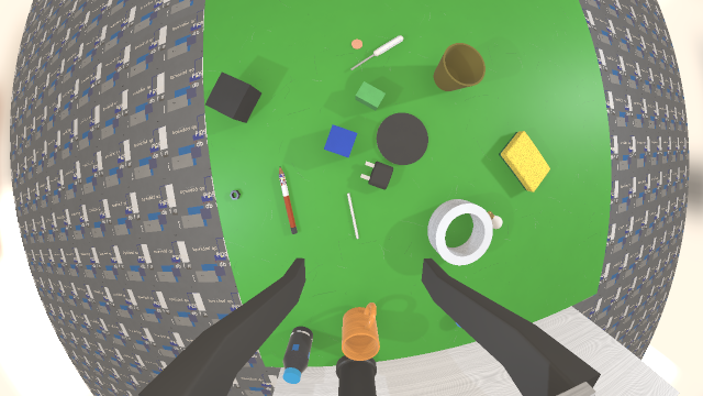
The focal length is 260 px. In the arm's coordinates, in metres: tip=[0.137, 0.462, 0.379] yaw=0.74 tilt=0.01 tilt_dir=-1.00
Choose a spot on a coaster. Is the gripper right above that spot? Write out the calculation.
Coaster: at (402, 139)
Going straight down, the gripper lands at: (354, 197)
Gap right in the picture ≈ 0.079 m
Gap up in the picture ≈ 0.100 m
Picture right, in the arm's axes = (cos(yaw), sin(yaw)) = (cos(0.74), sin(0.74)) = (0.738, 0.674)
Picture up, in the arm's axes = (-sin(yaw), cos(yaw)) = (-0.674, 0.738)
Move = gap right × picture right + gap up × picture up = 0.079 × (0.738, 0.674) + 0.100 × (-0.674, 0.738) = (-0.009, 0.127) m
New position = tip + move = (0.137, 0.462) + (-0.009, 0.127) = (0.128, 0.589) m
Length of the move = √((-0.009)² + 0.127²) = 0.127 m
Lined up (within 0.02 m)? 0.127 ≥ 0.02, so no
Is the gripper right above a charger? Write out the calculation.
Charger: at (379, 175)
Going straight down, the gripper lands at: (354, 197)
Gap right in the picture ≈ 0.039 m
Gap up in the picture ≈ 0.039 m
Picture right, in the arm's axes = (cos(yaw), sin(yaw)) = (cos(0.74), sin(0.74)) = (0.738, 0.674)
Picture up, in the arm's axes = (-sin(yaw), cos(yaw)) = (-0.674, 0.738)
Move = gap right × picture right + gap up × picture up = 0.039 × (0.738, 0.674) + 0.039 × (-0.674, 0.738) = (0.002, 0.055) m
New position = tip + move = (0.137, 0.462) + (0.002, 0.055) = (0.139, 0.517) m
Length of the move = √(0.002² + 0.055²) = 0.055 m
Lined up (within 0.02 m)? 0.055 ≥ 0.02, so no
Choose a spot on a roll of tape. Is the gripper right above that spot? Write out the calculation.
Roll of tape: at (475, 240)
Going straight down, the gripper lands at: (354, 197)
Gap right in the picture ≈ 0.219 m
Gap up in the picture ≈ -0.074 m
Picture right, in the arm's axes = (cos(yaw), sin(yaw)) = (cos(0.74), sin(0.74)) = (0.738, 0.674)
Picture up, in the arm's axes = (-sin(yaw), cos(yaw)) = (-0.674, 0.738)
Move = gap right × picture right + gap up × picture up = 0.219 × (0.738, 0.674) + (-0.074) × (-0.674, 0.738) = (0.211, 0.093) m
New position = tip + move = (0.137, 0.462) + (0.211, 0.093) = (0.348, 0.555) m
Length of the move = √(0.211² + 0.093²) = 0.231 m
Lined up (within 0.02 m)? 0.231 ≥ 0.02, so no
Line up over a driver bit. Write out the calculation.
Driver bit: at (353, 216)
Going straight down, the gripper lands at: (354, 197)
Gap right in the picture ≈ -0.003 m
Gap up in the picture ≈ -0.033 m
Picture right, in the arm's axes = (cos(yaw), sin(yaw)) = (cos(0.74), sin(0.74)) = (0.738, 0.674)
Picture up, in the arm's axes = (-sin(yaw), cos(yaw)) = (-0.674, 0.738)
Move = gap right × picture right + gap up × picture up = -0.003 × (0.738, 0.674) + (-0.033) × (-0.674, 0.738) = (0.020, -0.026) m
New position = tip + move = (0.137, 0.462) + (0.020, -0.026) = (0.157, 0.436) m
Length of the move = √(0.020² + (-0.026)²) = 0.033 m
Lined up to begin with (within 0.02 m)? 0.033 ≥ 0.02, so no
